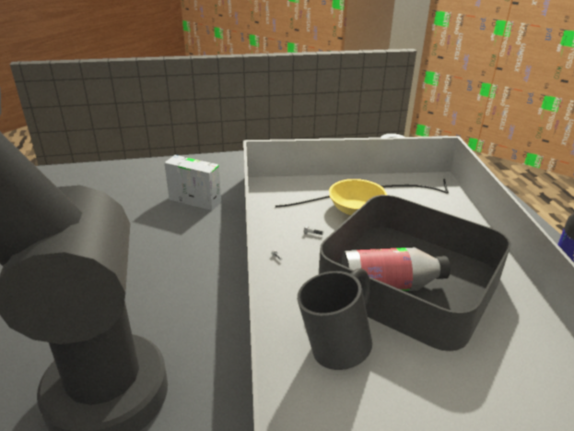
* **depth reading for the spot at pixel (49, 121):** 45.3 inches
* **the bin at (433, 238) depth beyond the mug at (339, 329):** 9.2 inches
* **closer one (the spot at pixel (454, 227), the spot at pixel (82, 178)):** the spot at pixel (454, 227)
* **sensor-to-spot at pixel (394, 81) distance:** 50.1 inches
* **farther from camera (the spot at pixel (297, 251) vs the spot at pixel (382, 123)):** the spot at pixel (382, 123)
